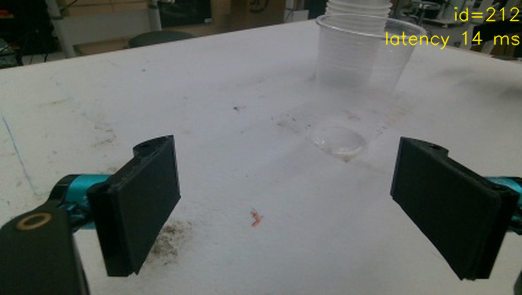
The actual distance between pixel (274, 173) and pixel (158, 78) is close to 23 cm.
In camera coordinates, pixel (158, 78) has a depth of 34 cm.
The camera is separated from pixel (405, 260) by 14 cm.
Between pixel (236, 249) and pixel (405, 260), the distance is 9 cm.
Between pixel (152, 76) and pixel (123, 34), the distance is 129 cm.
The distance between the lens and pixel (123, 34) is 139 cm.
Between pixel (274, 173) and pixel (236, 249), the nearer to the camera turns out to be pixel (236, 249).
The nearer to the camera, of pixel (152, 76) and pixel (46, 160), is pixel (46, 160).
